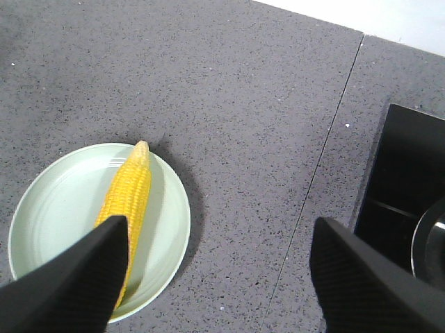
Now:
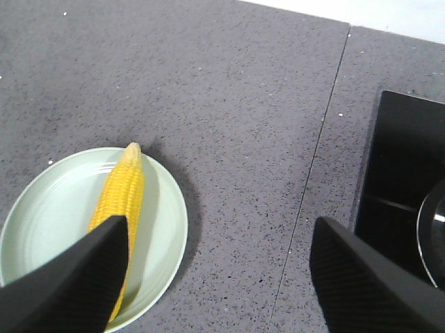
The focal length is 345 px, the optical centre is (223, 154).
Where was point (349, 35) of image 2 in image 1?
[361, 45]
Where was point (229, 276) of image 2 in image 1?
[227, 276]
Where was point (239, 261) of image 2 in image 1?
[237, 263]
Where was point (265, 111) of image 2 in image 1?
[273, 116]
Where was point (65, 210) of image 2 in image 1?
[73, 202]
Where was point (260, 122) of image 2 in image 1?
[267, 127]
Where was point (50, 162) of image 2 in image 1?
[60, 153]
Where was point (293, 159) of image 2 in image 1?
[296, 166]
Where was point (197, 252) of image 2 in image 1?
[198, 251]
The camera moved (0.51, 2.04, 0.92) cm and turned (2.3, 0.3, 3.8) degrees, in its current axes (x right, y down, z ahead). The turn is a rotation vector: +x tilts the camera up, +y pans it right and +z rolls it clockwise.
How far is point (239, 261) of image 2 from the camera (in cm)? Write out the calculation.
Match in image 1: (237, 263)
Lens distortion: small
Without the rotation = (237, 263) rotated by (-2.3, -0.3, -3.8) degrees = (243, 277)
Disparity in y = 277 - 261 = 16 px
Pixels from centre = 277 - 154 = 123 px
Depth = (focal length * move down - pixels from centre * move ahead) / disparity = (345 * 2.04 - 123 * 0.92) / 16 = (703.8 - 113.16) / 16 = 590.64 / 16 = 36.9 cm
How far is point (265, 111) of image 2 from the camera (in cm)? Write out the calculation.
Match in image 1: (273, 116)
Lens distortion: small
Without the rotation = (273, 116) rotated by (-2.3, -0.3, -3.8) degrees = (269, 127)
Disparity in y = 127 - 111 = 16 px
Pixels from centre = 127 - 154 = -27 px
Depth = (focal length * move down - pixels from centre * move ahead) / disparity = (345 * 2.04 - (-27) * 0.92) / 16 = (703.8 - (-24.84)) / 16 = 728.64 / 16 = 45.5 cm
